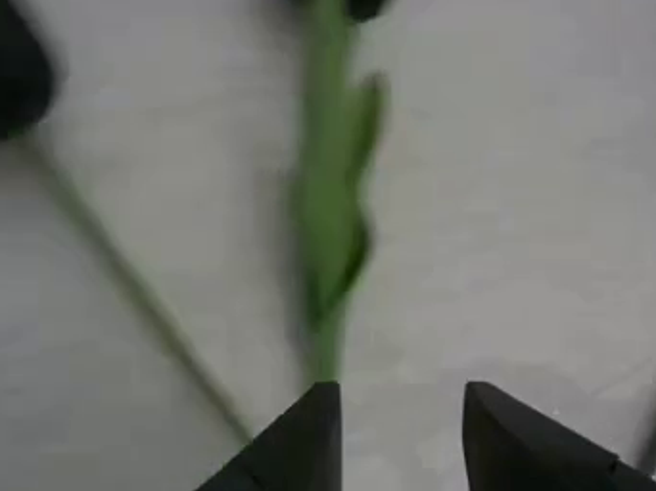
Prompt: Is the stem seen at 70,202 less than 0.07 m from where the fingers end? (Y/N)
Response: N

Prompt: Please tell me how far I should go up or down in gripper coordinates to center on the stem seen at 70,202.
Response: 0.026 m up

